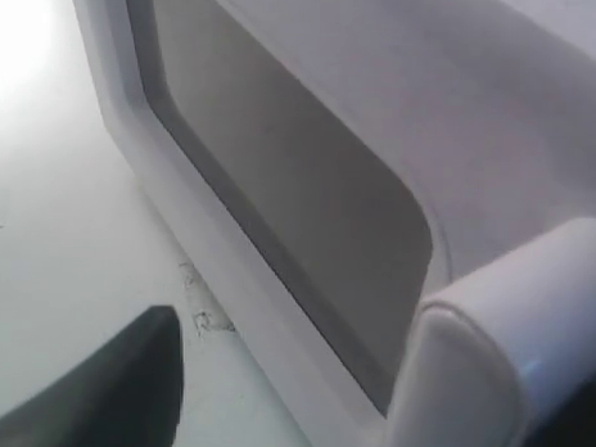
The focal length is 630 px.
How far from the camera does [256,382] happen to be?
321 millimetres

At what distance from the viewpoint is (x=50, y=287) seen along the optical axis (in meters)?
0.355

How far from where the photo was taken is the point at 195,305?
34.7 cm

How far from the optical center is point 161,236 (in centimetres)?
37.9

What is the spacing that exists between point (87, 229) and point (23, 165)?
0.238 ft

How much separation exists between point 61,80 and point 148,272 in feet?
0.639

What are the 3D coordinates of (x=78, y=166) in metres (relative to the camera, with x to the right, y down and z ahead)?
(-0.139, -0.037, 0.414)

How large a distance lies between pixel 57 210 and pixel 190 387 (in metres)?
0.144

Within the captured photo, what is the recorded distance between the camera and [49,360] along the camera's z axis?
1.078 feet

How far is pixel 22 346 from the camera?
1.091 feet

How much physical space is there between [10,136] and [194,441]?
0.246 m

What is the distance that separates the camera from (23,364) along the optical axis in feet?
1.072

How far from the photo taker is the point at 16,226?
38.0 cm

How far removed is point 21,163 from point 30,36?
0.491 feet

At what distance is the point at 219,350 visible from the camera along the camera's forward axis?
0.331 metres

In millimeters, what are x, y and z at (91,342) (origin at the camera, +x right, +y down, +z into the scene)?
(-104, 60, 333)

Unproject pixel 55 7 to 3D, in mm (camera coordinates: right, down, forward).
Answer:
(-202, -182, 541)
